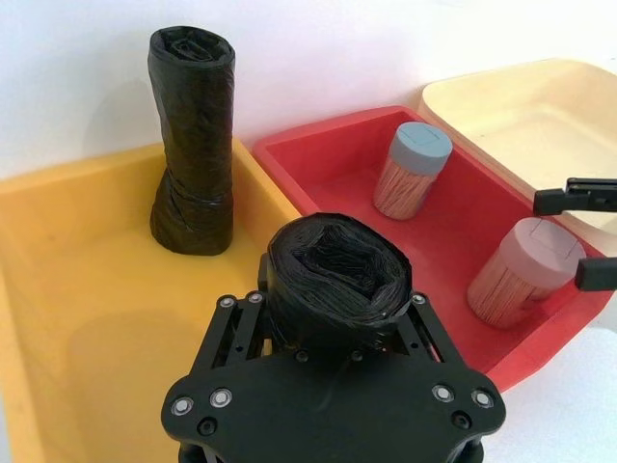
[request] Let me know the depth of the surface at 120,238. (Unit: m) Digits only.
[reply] 0.308
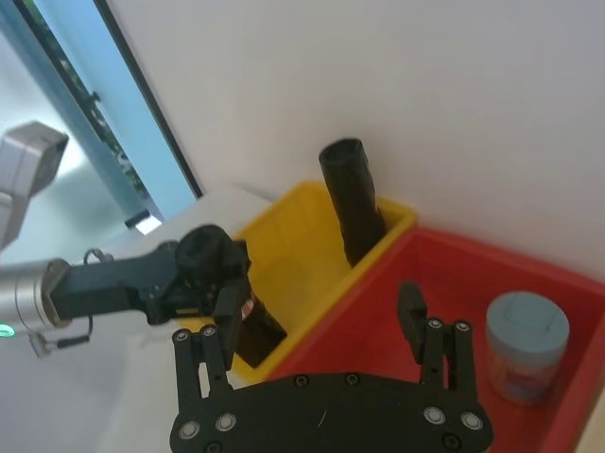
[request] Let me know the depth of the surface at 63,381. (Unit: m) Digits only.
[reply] 0.439
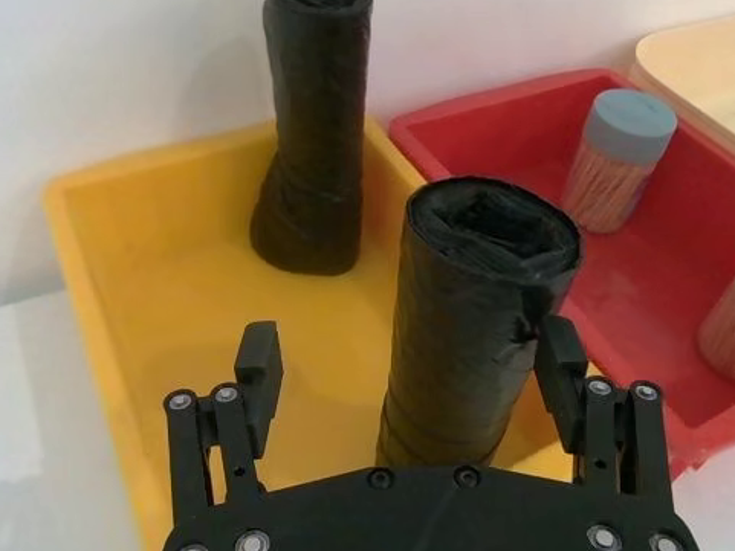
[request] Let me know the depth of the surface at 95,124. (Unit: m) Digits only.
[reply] 0.306
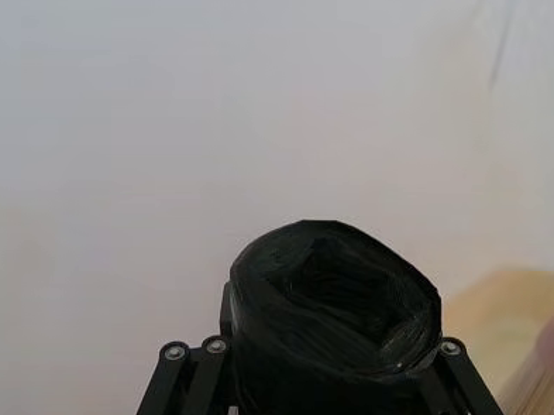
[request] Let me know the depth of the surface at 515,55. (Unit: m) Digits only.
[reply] 0.525
